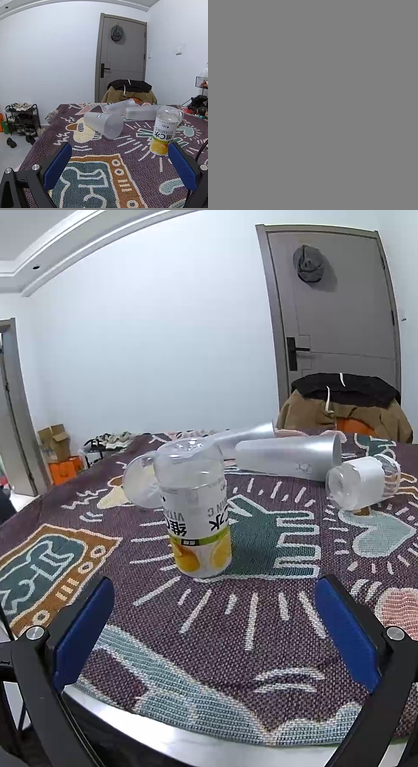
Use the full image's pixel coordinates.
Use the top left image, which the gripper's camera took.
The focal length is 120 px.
width of the frosted cup seen at (104, 125) ... 7.0 cm
the frosted cup seen at (104, 125) camera distance ... 33.1 cm
